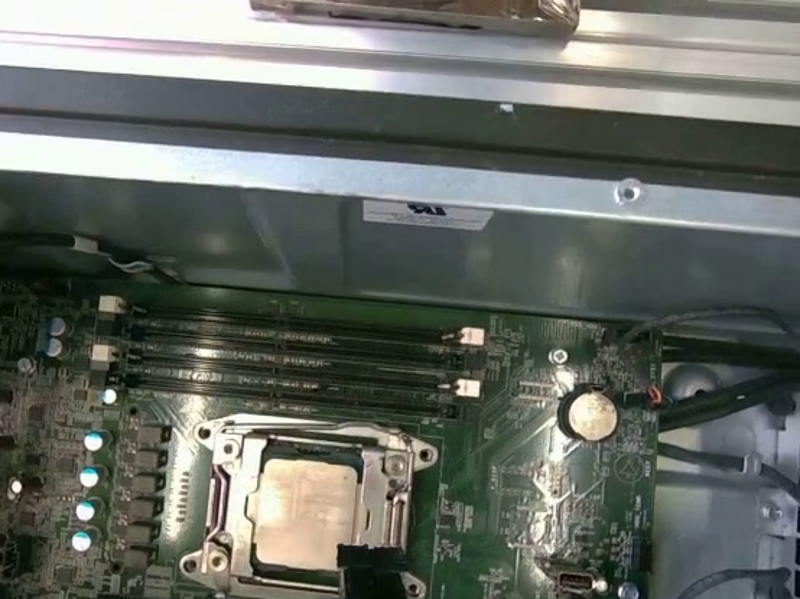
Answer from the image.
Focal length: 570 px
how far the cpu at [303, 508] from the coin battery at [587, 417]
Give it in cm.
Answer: Roughly 12.3 cm.
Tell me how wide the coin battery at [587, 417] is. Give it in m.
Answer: roughly 0.024 m
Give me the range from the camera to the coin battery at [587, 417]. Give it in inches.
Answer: Estimated at 9.3 in.
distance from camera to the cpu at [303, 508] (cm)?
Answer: The camera is 23.5 cm from the cpu at [303, 508].
